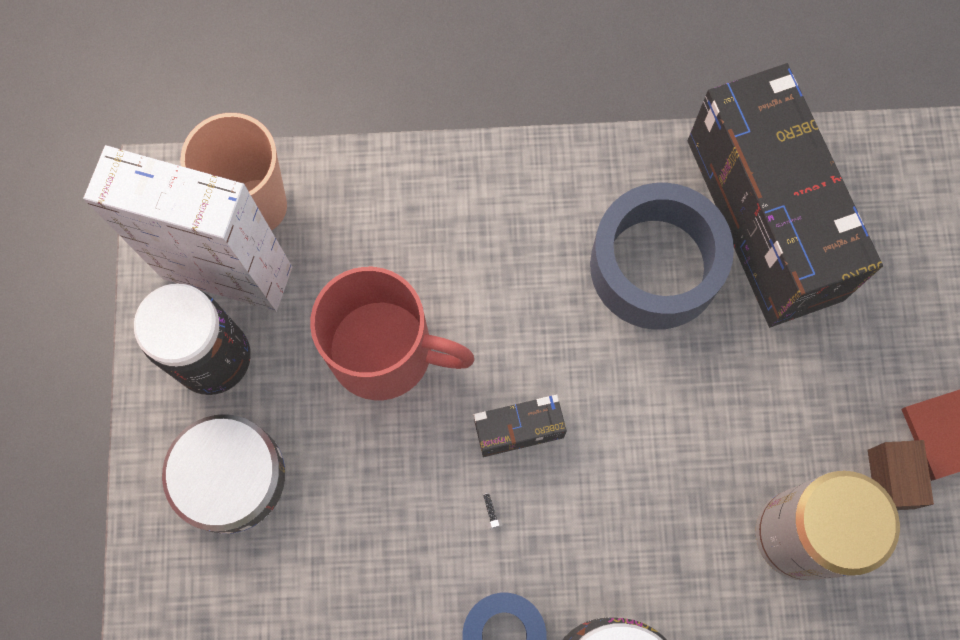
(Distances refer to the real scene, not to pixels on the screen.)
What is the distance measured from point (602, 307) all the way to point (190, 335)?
31.5 cm

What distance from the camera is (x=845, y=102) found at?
1.683 metres

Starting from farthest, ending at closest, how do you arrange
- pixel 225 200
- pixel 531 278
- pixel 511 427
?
1. pixel 531 278
2. pixel 511 427
3. pixel 225 200

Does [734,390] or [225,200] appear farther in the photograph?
[734,390]

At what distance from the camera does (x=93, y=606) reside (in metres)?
1.509

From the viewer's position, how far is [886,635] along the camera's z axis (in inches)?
31.79

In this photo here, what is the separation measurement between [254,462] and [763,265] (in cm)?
40.1

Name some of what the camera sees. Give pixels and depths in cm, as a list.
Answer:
- block [902, 473]: 79.8 cm

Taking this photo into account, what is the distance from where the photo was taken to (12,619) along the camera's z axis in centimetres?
150.6

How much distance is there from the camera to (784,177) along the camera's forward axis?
2.621ft

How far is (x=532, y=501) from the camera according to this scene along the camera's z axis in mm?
835

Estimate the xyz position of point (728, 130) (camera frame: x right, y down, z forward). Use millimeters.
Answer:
(180, -137, 809)

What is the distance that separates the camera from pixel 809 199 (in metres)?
0.794

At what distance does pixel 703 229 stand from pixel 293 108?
38.81 inches

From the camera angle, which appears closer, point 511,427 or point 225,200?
point 225,200

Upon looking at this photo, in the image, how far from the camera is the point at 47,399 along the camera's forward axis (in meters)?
1.582

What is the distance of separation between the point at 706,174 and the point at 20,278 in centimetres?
112.9

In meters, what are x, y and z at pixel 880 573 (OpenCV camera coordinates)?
(0.293, 0.186, 0.819)
